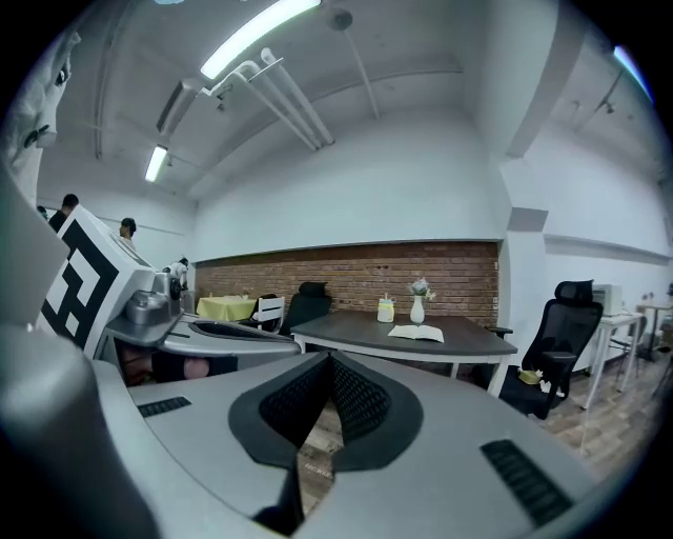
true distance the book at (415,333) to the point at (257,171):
3.07 m.
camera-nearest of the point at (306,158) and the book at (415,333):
The book at (415,333).
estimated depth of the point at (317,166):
1.79 m.
